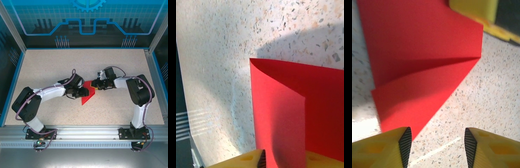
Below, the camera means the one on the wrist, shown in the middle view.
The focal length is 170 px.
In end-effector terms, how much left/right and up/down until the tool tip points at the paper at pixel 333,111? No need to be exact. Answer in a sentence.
To face the paper at pixel 333,111 head-on, the hand should translate 2 centimetres right and 3 centimetres up.
